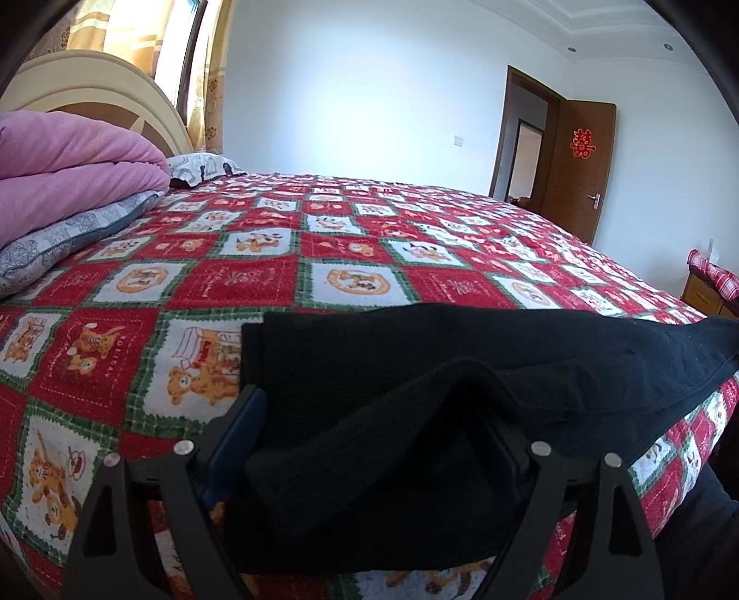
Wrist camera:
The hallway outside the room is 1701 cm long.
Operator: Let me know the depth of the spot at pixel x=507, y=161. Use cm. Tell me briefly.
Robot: 371.1 cm, roughly.
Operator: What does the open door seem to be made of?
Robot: It seems to be made of brown wood.
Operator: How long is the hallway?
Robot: The hallway is 1701 cm long.
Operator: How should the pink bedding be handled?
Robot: Grip a good fold of it and lift gently so it doesn't slip or snag.
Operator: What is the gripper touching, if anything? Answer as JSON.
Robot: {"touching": "black fabric item"}
